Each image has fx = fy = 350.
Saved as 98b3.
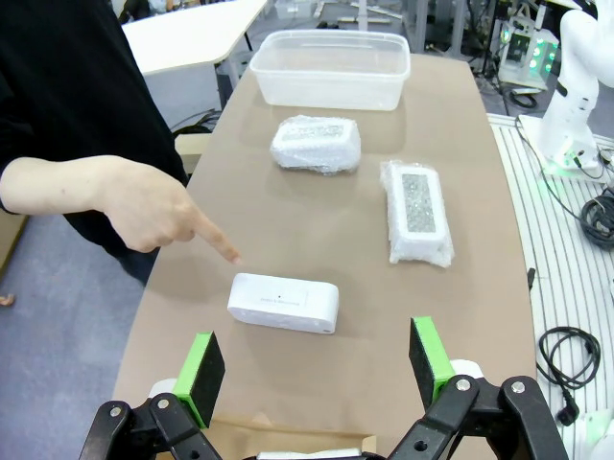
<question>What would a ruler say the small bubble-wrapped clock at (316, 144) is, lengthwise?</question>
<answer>Approximately 6.0 inches.</answer>
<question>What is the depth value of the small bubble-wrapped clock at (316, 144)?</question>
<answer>Approximately 22.2 inches.</answer>
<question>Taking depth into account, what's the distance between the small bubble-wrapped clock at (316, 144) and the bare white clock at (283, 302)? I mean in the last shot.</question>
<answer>Approximately 11.1 inches.</answer>
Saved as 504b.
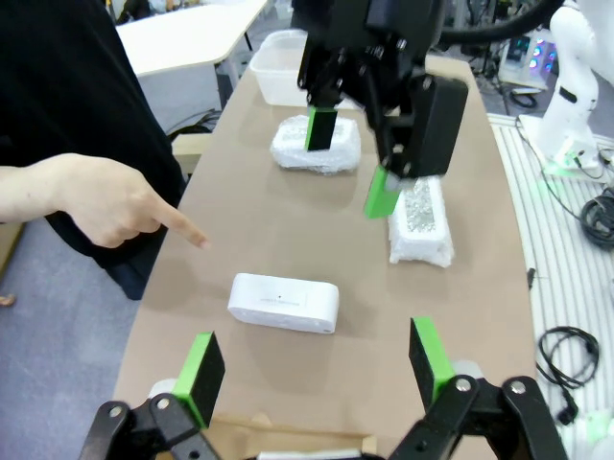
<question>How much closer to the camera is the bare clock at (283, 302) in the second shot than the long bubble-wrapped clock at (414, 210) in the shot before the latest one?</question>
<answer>3.1 inches.</answer>
